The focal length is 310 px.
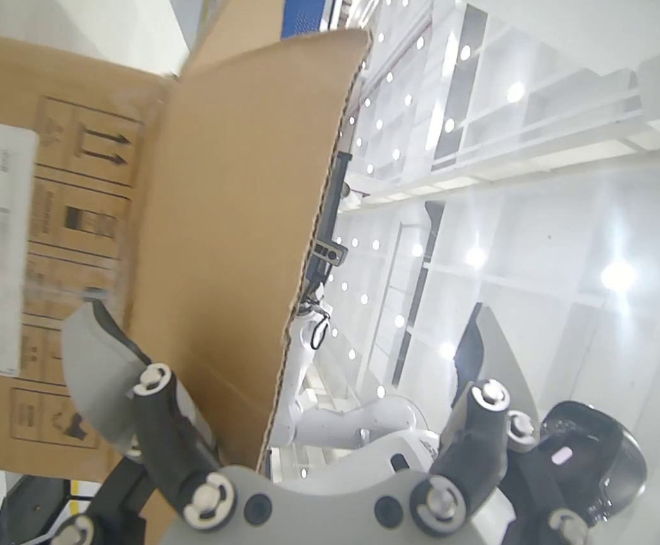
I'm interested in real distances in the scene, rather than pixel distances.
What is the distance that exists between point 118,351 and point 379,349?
6072mm

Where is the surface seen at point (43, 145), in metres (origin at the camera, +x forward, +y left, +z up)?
(0.148, 0.145, 0.065)

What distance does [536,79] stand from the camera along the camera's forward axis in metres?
4.141

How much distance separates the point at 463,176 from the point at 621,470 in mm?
4778

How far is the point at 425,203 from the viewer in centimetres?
571.2

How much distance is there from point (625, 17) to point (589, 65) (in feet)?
2.349

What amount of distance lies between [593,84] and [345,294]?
505.1 centimetres

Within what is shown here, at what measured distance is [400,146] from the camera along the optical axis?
5.775 metres

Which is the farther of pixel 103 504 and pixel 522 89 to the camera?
pixel 522 89

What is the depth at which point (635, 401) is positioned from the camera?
11.284 ft

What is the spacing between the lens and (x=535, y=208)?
4.485m

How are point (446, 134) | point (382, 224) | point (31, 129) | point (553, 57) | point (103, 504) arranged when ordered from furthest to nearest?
point (382, 224)
point (446, 134)
point (553, 57)
point (31, 129)
point (103, 504)

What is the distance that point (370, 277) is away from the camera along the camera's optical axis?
635.7cm

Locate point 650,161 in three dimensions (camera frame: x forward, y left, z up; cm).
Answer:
(361.7, -393.7, 137.9)

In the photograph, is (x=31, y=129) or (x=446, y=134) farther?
(x=446, y=134)

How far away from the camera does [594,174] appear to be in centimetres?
403.5

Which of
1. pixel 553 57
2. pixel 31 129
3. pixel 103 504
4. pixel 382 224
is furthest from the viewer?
pixel 382 224

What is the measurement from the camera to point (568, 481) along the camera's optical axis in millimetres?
466

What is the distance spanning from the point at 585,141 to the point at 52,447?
5.148m

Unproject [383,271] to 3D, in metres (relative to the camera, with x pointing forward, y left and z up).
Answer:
(6.067, -1.048, 0.015)

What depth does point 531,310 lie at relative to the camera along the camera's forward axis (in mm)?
4321

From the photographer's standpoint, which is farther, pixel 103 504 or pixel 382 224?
pixel 382 224

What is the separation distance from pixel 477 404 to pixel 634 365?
5.164 metres
